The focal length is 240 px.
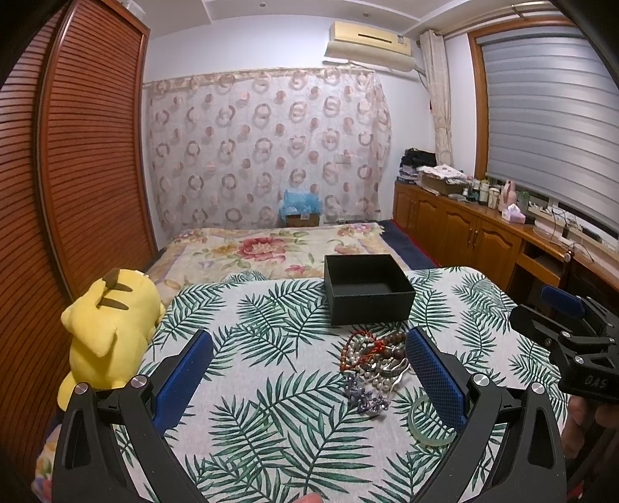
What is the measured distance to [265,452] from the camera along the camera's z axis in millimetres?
179

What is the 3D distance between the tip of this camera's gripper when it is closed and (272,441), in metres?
0.163

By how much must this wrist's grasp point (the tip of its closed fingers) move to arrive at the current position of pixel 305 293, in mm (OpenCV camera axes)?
(-8, 20, 300)

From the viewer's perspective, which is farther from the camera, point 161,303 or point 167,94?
point 167,94

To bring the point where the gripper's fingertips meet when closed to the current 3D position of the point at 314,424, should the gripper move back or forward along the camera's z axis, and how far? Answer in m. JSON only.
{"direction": "forward", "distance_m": 0.081}

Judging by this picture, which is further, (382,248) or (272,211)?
(272,211)

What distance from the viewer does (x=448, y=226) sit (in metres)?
1.581

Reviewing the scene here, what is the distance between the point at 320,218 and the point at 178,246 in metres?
1.399

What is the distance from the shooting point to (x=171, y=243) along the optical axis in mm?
1290

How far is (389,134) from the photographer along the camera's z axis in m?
2.021

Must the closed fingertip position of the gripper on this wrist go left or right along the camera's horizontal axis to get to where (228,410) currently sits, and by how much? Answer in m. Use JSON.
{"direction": "left", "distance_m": 0.092}

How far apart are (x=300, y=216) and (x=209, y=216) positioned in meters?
0.879

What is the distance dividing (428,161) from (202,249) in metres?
2.074

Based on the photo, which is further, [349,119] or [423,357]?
[349,119]

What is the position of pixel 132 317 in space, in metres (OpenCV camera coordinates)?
(-0.481, 0.145, 0.501)

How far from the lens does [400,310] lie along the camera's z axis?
34.5 cm

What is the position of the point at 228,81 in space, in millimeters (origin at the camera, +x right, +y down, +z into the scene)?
(-724, -1619, 1578)

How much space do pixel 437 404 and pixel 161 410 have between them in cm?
9.9

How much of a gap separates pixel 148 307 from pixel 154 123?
1.987 meters

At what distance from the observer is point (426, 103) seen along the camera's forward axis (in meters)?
1.917

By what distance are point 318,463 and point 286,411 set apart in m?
0.073

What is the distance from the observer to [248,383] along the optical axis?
258mm

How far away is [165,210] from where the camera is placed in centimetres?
197.3

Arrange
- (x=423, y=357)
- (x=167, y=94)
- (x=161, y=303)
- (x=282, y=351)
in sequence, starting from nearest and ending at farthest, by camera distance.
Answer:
(x=423, y=357) → (x=282, y=351) → (x=161, y=303) → (x=167, y=94)

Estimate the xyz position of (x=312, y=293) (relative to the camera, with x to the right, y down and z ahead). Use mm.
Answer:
(4, 54, 430)

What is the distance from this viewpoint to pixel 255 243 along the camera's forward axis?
4.416 feet

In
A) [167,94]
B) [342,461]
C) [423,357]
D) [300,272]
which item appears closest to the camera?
[423,357]
